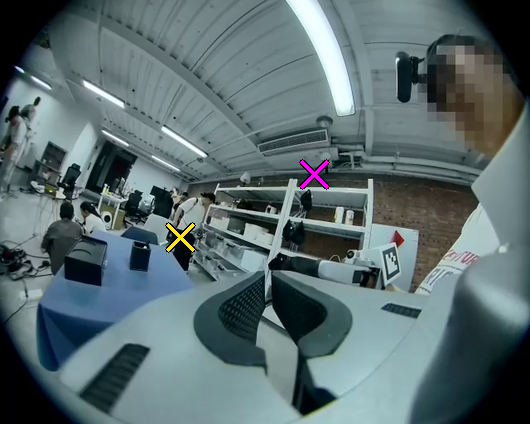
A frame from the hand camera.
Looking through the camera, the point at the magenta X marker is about 2.28 m away.
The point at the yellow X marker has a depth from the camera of 1.77 m.
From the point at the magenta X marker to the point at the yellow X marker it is 2.62 m.
